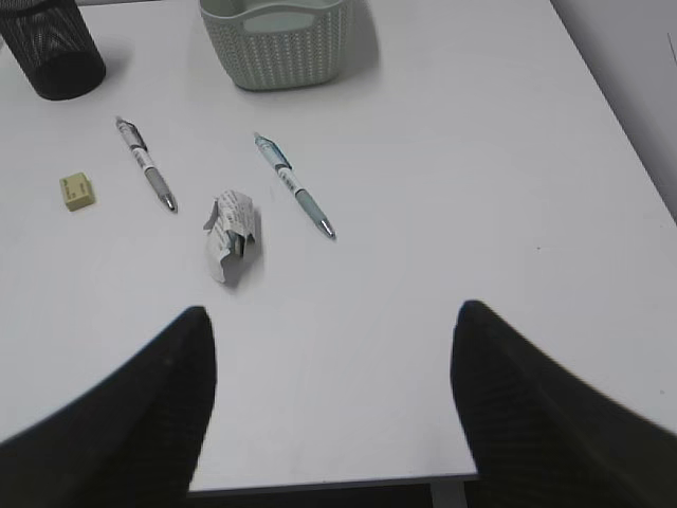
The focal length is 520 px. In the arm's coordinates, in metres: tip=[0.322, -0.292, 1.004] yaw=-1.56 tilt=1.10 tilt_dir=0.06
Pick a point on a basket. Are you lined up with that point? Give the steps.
Basket: at (271, 44)
Where the gripper would land if it went straight down: below the picture
Gap right in the picture ≈ -0.069 m
Gap up in the picture ≈ 0.389 m
Picture right, in the arm's axes = (cos(yaw), sin(yaw)) = (cos(-1.56), sin(-1.56)) = (0.011, -1.000)
Picture up, in the arm's axes = (-sin(yaw), cos(yaw)) = (1.000, 0.011)
Move = gap right * picture right + gap up * picture up = -0.069 * (0.011, -1.000) + 0.389 * (1.000, 0.011) = (0.388, 0.073) m
New position = tip + move = (0.322, -0.292) + (0.388, 0.073) = (0.710, -0.219) m
Distance to move = sqrt(0.388^2 + 0.073^2) = 0.395 m
Lined up (within 0.02 m)? 0.395 >= 0.02, so no
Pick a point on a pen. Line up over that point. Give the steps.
Pen: at (269, 148)
Where the gripper would land if it went straight down: below the picture
Gap right in the picture ≈ -0.075 m
Gap up in the picture ≈ 0.306 m
Picture right, in the arm's axes = (cos(yaw), sin(yaw)) = (cos(-1.56), sin(-1.56)) = (0.011, -1.000)
Picture up, in the arm's axes = (-sin(yaw), cos(yaw)) = (1.000, 0.011)
Move = gap right * picture right + gap up * picture up = -0.075 * (0.011, -1.000) + 0.306 * (1.000, 0.011) = (0.305, 0.078) m
New position = tip + move = (0.322, -0.292) + (0.305, 0.078) = (0.627, -0.214) m
Distance to move = sqrt(0.305^2 + 0.078^2) = 0.315 m
Lined up already (within 0.02 m)? 0.315 >= 0.02, so no
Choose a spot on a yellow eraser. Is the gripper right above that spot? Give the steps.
Yellow eraser: at (76, 187)
Where the gripper would land if it went straight down: below the picture
Gap right in the picture ≈ -0.240 m
Gap up in the picture ≈ 0.264 m
Picture right, in the arm's axes = (cos(yaw), sin(yaw)) = (cos(-1.56), sin(-1.56)) = (0.011, -1.000)
Picture up, in the arm's axes = (-sin(yaw), cos(yaw)) = (1.000, 0.011)
Move = gap right * picture right + gap up * picture up = -0.240 * (0.011, -1.000) + 0.264 * (1.000, 0.011) = (0.261, 0.243) m
New position = tip + move = (0.322, -0.292) + (0.261, 0.243) = (0.583, -0.049) m
Distance to move = sqrt(0.261^2 + 0.243^2) = 0.357 m
Lined up (within 0.02 m)? 0.357 >= 0.02, so no
